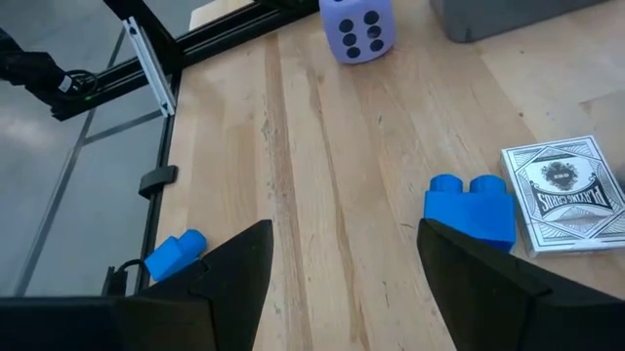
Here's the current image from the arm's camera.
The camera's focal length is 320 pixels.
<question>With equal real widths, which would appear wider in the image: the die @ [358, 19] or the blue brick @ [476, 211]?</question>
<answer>the blue brick</answer>
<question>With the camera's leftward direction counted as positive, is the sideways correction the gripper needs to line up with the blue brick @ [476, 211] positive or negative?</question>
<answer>negative</answer>
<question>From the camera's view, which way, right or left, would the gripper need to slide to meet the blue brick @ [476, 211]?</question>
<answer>right</answer>
